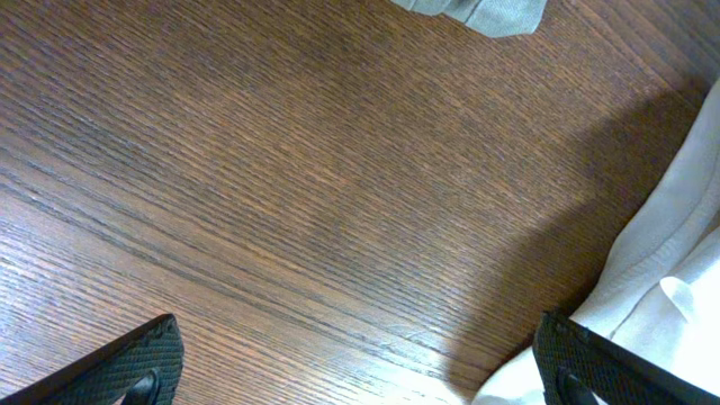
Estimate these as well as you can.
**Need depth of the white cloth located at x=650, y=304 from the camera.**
Approximately 175 mm.

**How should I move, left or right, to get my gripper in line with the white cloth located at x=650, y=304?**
My answer: right.

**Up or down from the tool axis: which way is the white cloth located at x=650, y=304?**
Move down.

